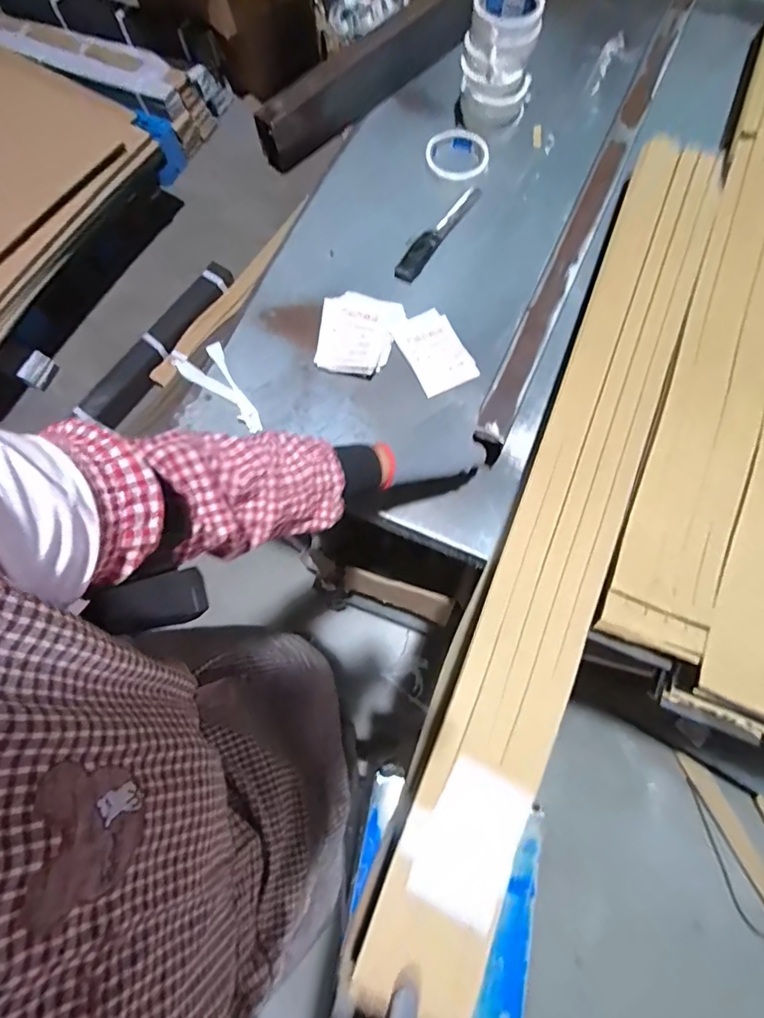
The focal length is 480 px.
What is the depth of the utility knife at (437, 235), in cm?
69.6
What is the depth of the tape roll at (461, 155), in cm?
74.3
